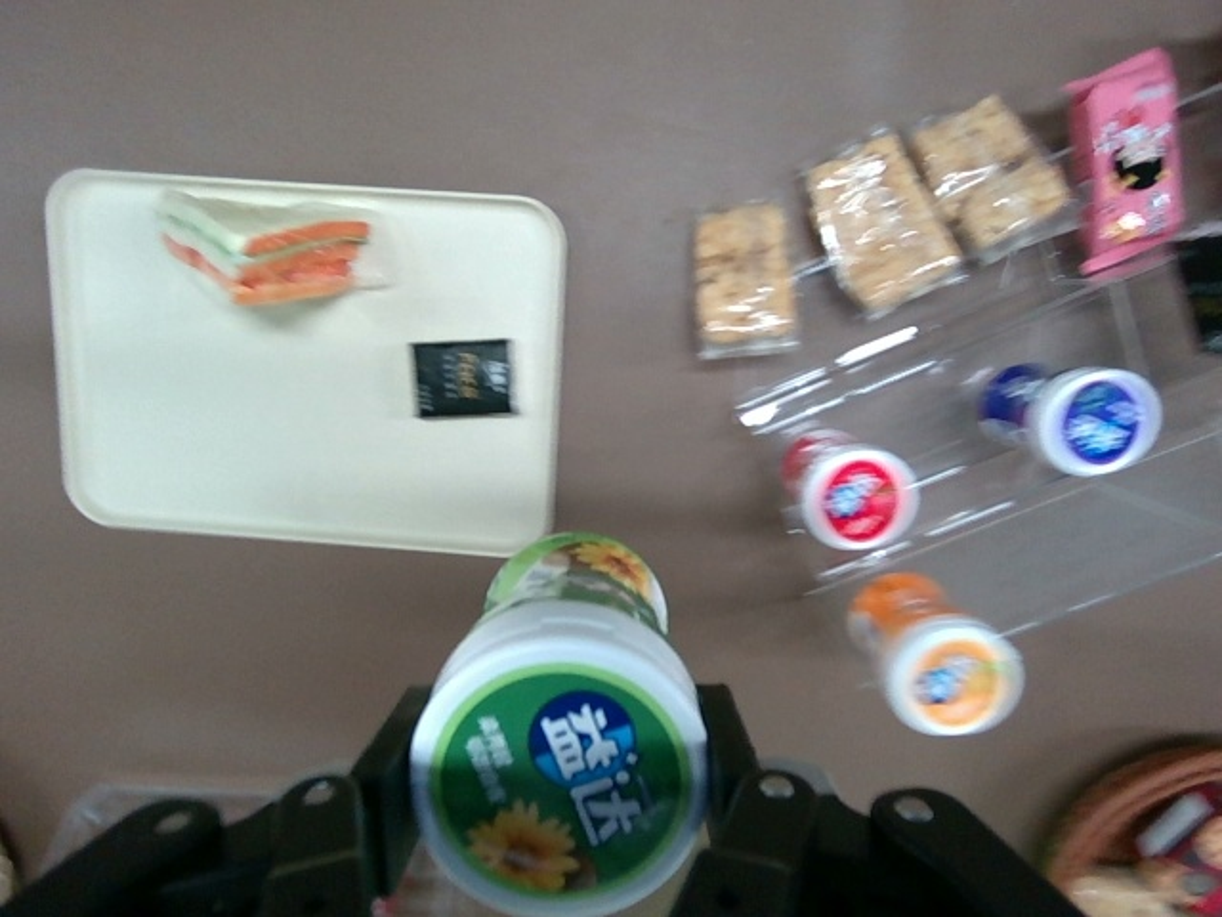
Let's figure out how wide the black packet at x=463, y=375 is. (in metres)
About 0.070 m.
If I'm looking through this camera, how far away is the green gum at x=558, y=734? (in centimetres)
About 12.6 cm.
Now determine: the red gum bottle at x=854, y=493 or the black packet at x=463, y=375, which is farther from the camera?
The black packet.
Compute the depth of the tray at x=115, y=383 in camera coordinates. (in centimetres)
About 56.1 cm.
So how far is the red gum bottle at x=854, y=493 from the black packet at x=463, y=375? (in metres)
About 0.282 m.
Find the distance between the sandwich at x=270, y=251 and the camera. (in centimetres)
About 45.8 cm.
